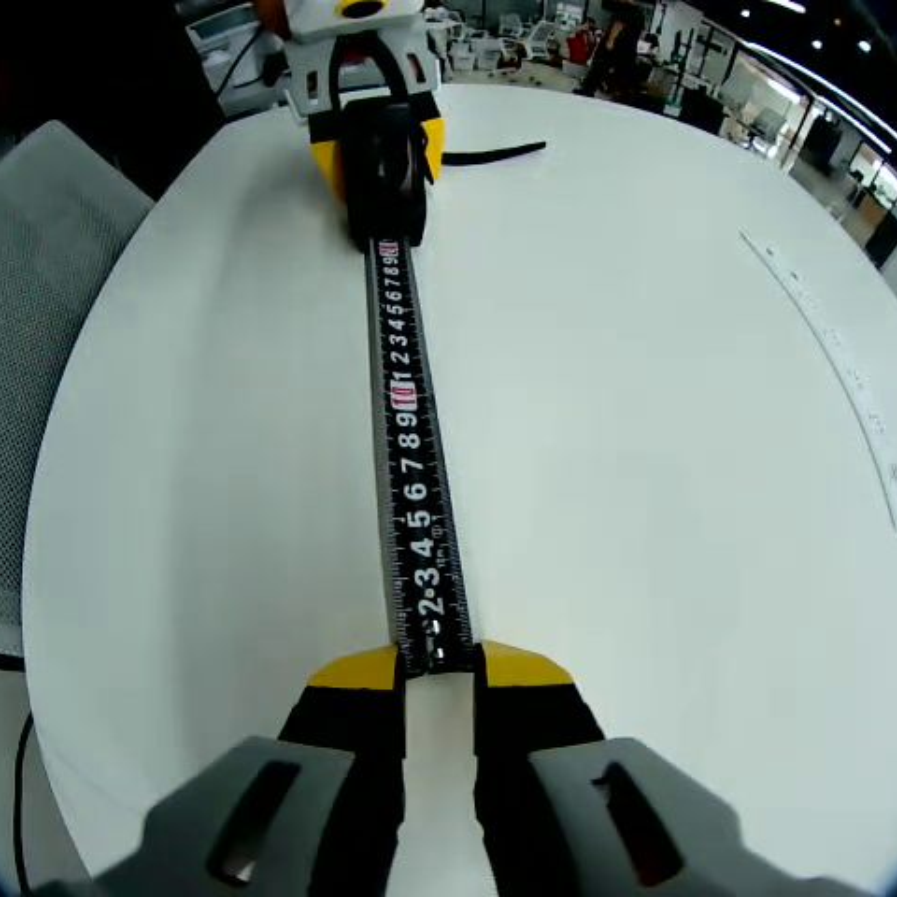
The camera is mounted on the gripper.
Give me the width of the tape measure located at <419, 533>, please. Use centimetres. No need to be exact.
2 centimetres.
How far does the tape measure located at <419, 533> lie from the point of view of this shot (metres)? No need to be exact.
0.13 metres.
